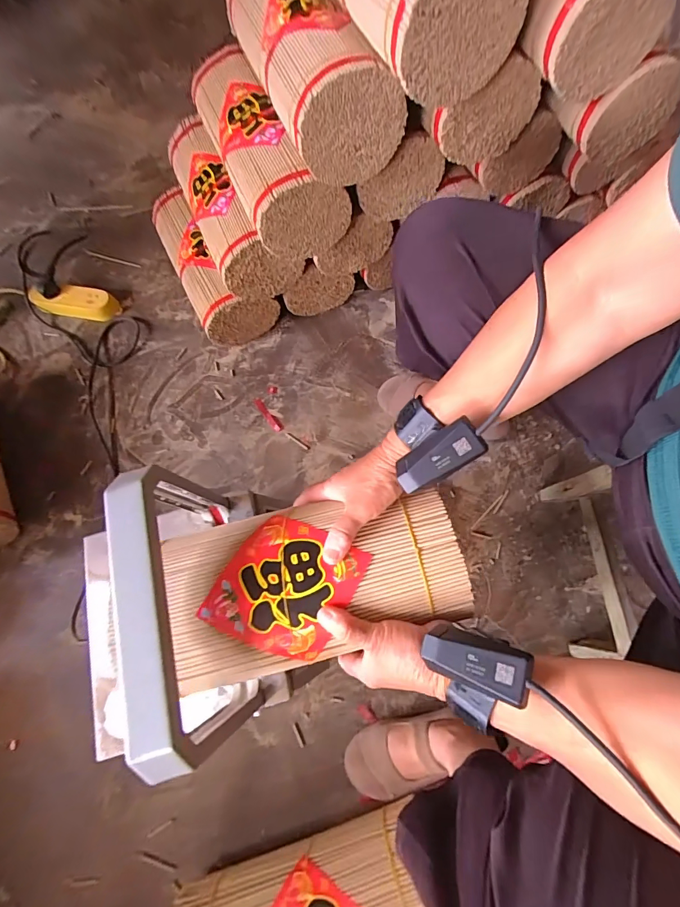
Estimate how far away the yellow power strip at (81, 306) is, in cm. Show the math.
Opposite edges: (28, 296), (122, 309)
Actual size ≈ 20.2 cm
Apparent size = √((122 - 28)² + (309 - 296)²) = 95 px
Focal length ≈ 390 px
Distance from the camera = focal length · actual size / apparent size = 390 · 20.2 / 95 = 82.9 cm
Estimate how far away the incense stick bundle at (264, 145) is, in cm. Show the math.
Opposite edges: (196, 71), (329, 249)
Actual size ≈ 34.3 cm
Apparent size = √((329 - 196)² + (249 - 71)²) = 222 px
Distance from the camera = focal length · actual size / apparent size = 390 · 34.3 / 222 = 60.3 cm
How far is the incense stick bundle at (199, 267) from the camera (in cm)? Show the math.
Opposite edges: (153, 206), (264, 335)
Actual size ≈ 34.3 cm
Apparent size = √((264 - 153)² + (335 - 206)²) = 170 px
Distance from the camera = focal length · actual size / apparent size = 390 · 34.3 / 170 = 78.7 cm
